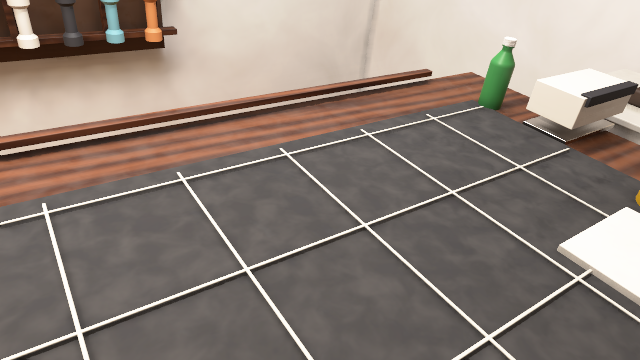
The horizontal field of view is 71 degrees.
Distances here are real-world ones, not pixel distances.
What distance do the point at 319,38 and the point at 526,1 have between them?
1.144 m

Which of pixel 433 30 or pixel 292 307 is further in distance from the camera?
pixel 433 30

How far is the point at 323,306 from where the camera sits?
564 mm

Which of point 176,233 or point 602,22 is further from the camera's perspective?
point 602,22

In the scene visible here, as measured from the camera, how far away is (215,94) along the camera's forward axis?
2.466 meters

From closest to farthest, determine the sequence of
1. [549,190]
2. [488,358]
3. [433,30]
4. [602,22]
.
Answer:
[488,358] → [549,190] → [602,22] → [433,30]

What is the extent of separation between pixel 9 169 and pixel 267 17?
74.00 inches

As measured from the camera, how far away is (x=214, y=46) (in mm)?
2323

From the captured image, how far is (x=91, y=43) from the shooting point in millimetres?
1930

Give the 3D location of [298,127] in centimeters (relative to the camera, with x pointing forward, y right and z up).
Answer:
(98.4, -4.7, 11.5)

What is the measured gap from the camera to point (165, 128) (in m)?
0.922

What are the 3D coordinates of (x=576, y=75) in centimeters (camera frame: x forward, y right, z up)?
(110.4, 63.1, 25.7)

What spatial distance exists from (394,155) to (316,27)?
1.910 metres

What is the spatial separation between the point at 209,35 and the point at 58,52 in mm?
696

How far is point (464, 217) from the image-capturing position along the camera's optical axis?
752 mm

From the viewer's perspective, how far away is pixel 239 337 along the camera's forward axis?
0.514m

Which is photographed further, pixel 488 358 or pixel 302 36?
pixel 302 36

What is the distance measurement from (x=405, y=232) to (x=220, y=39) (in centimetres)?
192.2

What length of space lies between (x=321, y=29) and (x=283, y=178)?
2.045 m

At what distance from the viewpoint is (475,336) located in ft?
1.796

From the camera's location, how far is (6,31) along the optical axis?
1.742 meters

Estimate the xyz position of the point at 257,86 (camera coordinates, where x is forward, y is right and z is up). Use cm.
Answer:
(259.2, -36.1, 53.9)

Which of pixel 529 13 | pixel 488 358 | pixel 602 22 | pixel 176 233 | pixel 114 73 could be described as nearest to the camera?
pixel 488 358
